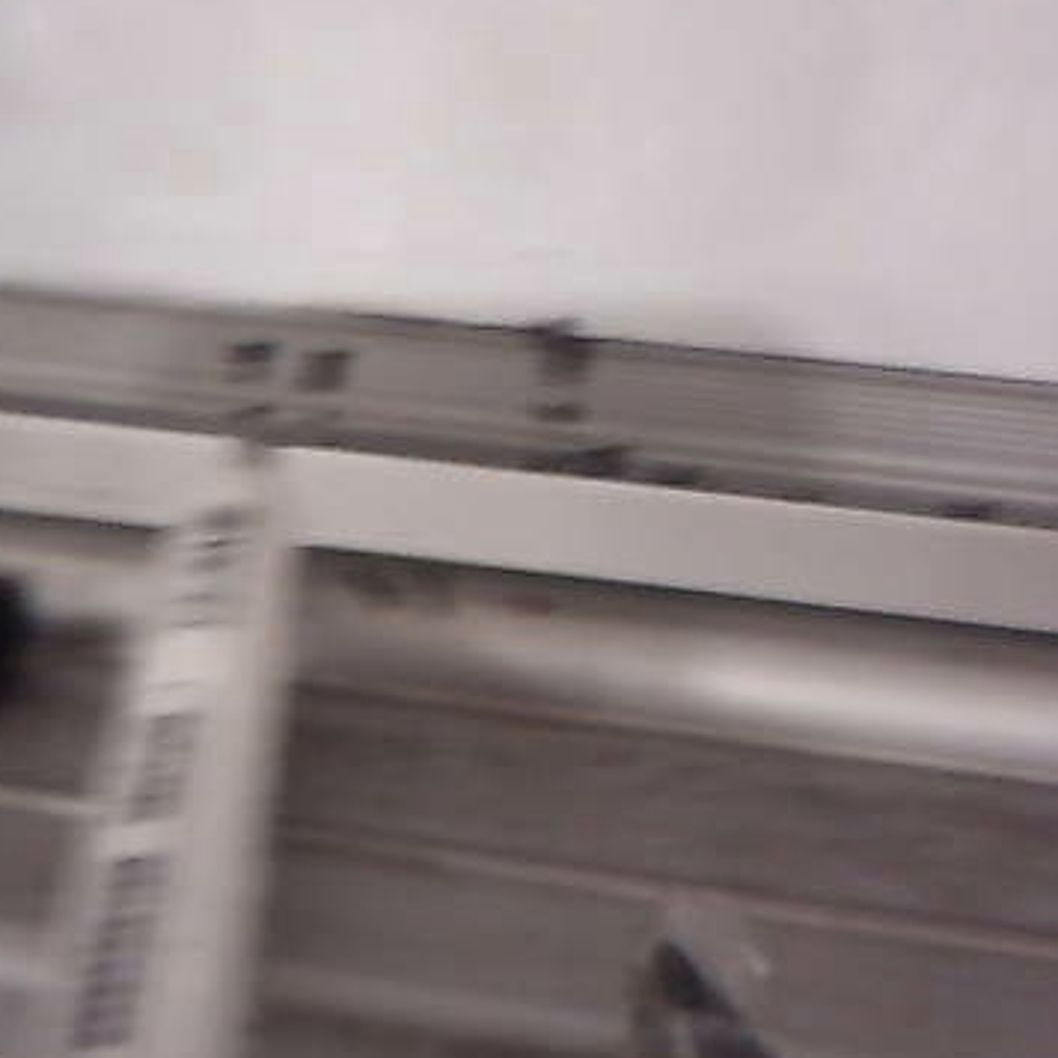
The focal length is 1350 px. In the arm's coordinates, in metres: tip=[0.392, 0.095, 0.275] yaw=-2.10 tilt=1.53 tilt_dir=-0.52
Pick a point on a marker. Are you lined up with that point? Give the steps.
Marker: at (167, 821)
Going straight down, the gripper lands at: (216, 977)
Offset right in the picture ≈ -0.003 m
Offset up in the picture ≈ 0.007 m
Picture right, in the arm's axes = (cos(yaw), sin(yaw)) = (cos(-2.10), sin(-2.10)) = (-0.505, -0.863)
Picture up, in the arm's axes = (-sin(yaw), cos(yaw)) = (0.863, -0.505)
Move = offset right × picture right + offset up × picture up = -0.003 × (-0.505, -0.863) + 0.007 × (0.863, -0.505) = (0.008, -0.001) m
New position = tip + move = (0.392, 0.095) + (0.008, -0.001) = (0.400, 0.094) m
Distance to move = √(0.008² + (-0.001)²) = 0.008 m
Lined up (within 0.02 m)? 0.008 < 0.02, so yes
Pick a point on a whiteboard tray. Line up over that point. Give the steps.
Whiteboard tray: at (789, 759)
Going straight down, the gripper lands at: (216, 977)
Offset right in the picture ≈ 0.059 m
Offset up in the picture ≈ 0.038 m
Picture right, in the arm's axes = (cos(yaw), sin(yaw)) = (cos(-2.10), sin(-2.10)) = (-0.505, -0.863)
Picture up, in the arm's axes = (-sin(yaw), cos(yaw)) = (0.863, -0.505)
Move = offset right × picture right + offset up × picture up = 0.059 × (-0.505, -0.863) + 0.038 × (0.863, -0.505) = (0.003, -0.070) m
New position = tip + move = (0.392, 0.095) + (0.003, -0.070) = (0.395, 0.025) m
Distance to move = √(0.003² + (-0.070)²) = 0.070 m
Lined up to begin with (within 0.02 m)? 0.070 ≥ 0.02, so no
